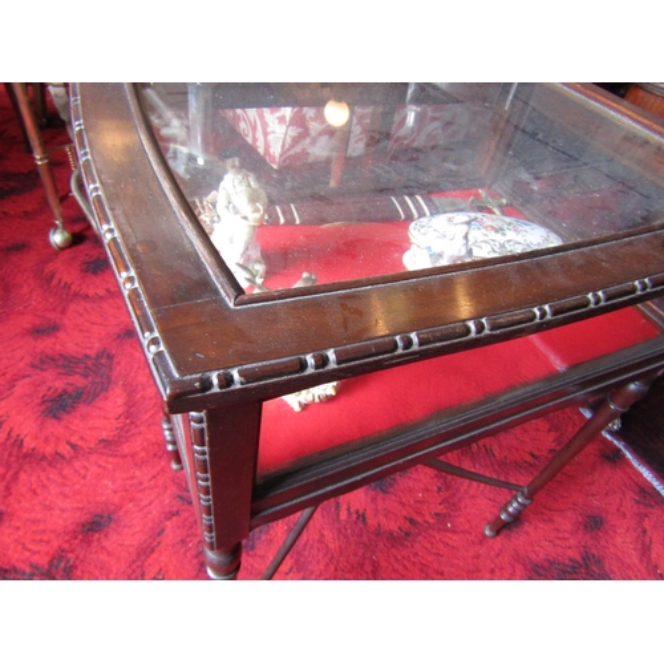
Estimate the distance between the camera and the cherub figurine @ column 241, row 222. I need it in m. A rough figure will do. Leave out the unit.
0.71
